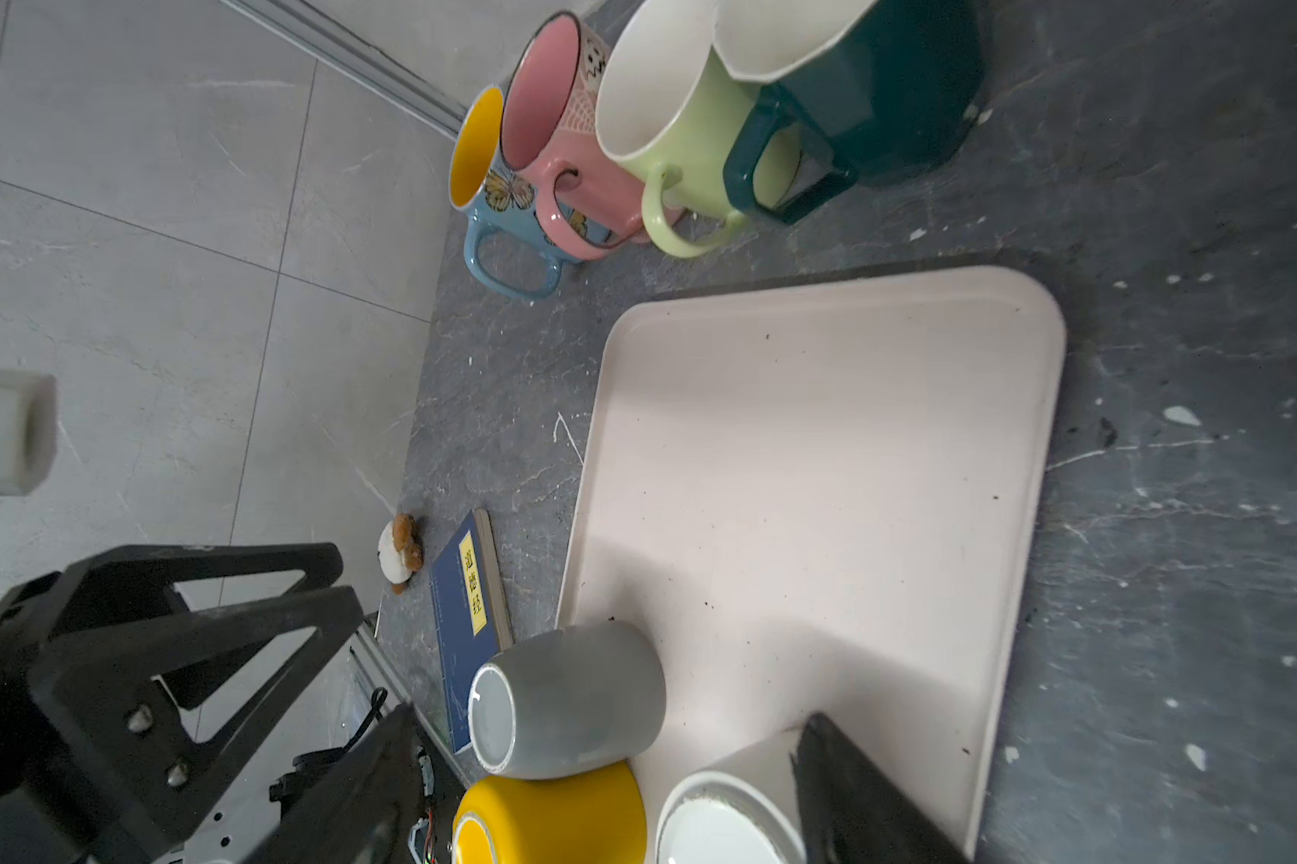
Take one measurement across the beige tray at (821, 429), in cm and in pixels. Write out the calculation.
Actual size ≈ 27.4 cm
Edge pixels: (572, 536), (1016, 615)
Apparent size = √((1016 - 572)² + (615 - 536)²) = 451 px
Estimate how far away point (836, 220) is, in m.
0.280
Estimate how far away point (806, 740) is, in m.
0.090
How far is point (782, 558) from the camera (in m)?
0.275
